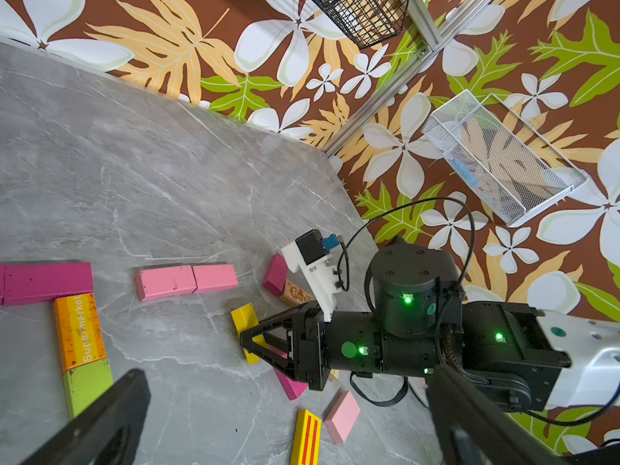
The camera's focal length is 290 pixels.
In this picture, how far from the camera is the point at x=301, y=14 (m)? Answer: 0.53 m.
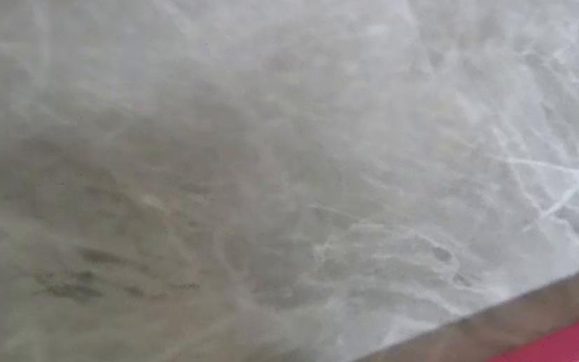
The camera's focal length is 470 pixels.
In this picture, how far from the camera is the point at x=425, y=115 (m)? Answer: 0.10 m.
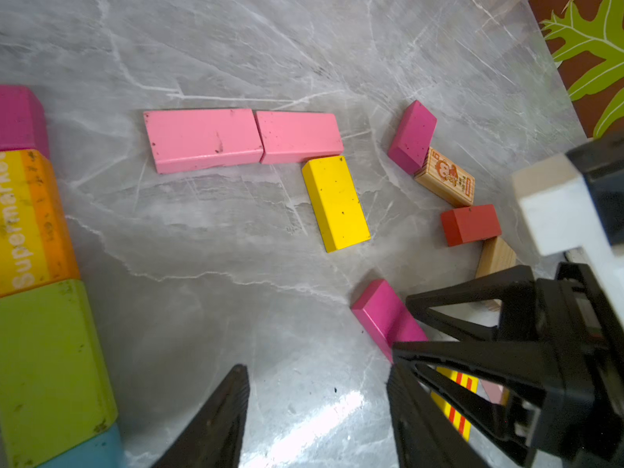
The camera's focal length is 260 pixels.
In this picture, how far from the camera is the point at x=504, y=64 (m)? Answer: 0.36 m.
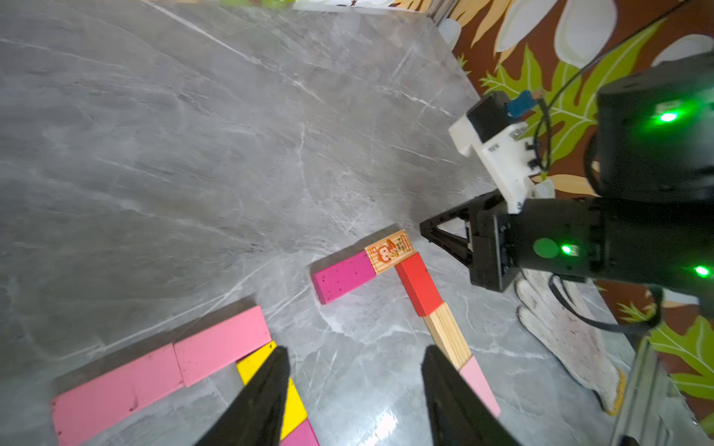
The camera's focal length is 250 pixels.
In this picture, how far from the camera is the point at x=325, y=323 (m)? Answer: 0.24 m.
